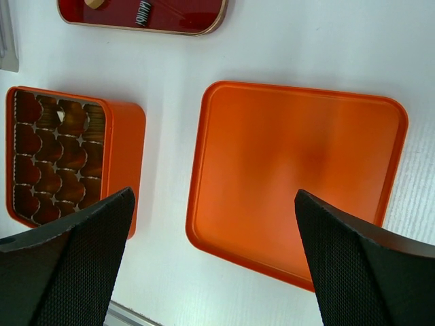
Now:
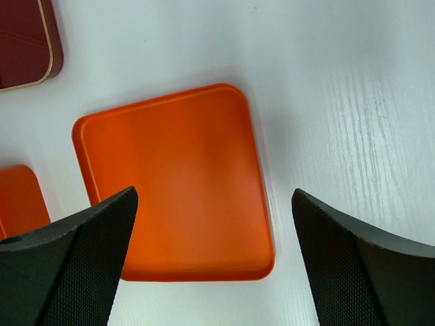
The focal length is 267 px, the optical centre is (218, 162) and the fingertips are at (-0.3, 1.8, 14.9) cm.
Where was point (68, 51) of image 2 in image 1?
[232, 12]
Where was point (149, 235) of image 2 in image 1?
[233, 213]
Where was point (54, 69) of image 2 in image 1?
[214, 27]
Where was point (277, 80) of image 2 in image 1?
out of view
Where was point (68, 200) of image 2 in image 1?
[169, 153]
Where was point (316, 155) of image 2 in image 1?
out of view
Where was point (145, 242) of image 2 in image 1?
[227, 218]
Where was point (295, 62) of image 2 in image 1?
out of view
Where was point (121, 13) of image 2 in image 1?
out of view
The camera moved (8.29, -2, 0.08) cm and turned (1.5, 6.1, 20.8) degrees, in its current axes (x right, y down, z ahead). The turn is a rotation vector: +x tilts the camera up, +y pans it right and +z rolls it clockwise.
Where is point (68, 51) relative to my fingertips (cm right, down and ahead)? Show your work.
Match in image 1: (232, 12)
Lens distortion: small
Corrected for the turn = (232, 12) rotated by (-1.5, -6.1, -20.8) degrees = (151, 29)
Shift in x = 151 - 68 = 83 px
Pixels from centre = 151 - 218 = -67 px
Depth = (focal length * move right - pixels from centre * move ahead) / shift = (267 * 8.29 - (-67) * 0.08) / 83 = (2213.43 - (-5.36)) / 83 = 2218.79 / 83 = 26.7 cm
Right of the camera: about -15.2 cm
Down from the camera: about -11.3 cm
From the fingertips = (right, down, depth) - fingertips = (-15.2, -11.3, 26.7) - (-0.3, 1.8, 14.9) = (-14.9, -13.1, 11.8) cm
Between the fingers? no
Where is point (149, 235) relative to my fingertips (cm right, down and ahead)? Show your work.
Match in image 1: (233, 213)
Lens distortion: small
Corrected for the turn = (233, 213) rotated by (-1.5, -6.1, -20.8) degrees = (224, 216)
Shift in x = 224 - 149 = 75 px
Pixels from centre = 224 - 218 = 6 px
Depth = (focal length * move right - pixels from centre * move ahead) / shift = (267 * 8.29 - 6 * 0.08) / 75 = (2213.43 - 0.48) / 75 = 2212.95 / 75 = 29.5 cm
Right of the camera = (x - centre x) * depth / focal length = (149 - 218) * 29.5 / 267 = -7.6 cm
Down from the camera = (y - centre y) * depth / focal length = (235 - 162) * 29.5 / 267 = 8.1 cm
From the fingertips = (right, down, depth) - fingertips = (-7.6, 8.1, 29.5) - (-0.3, 1.8, 14.9) = (-7.3, 6.3, 14.6) cm
Between the fingers? no
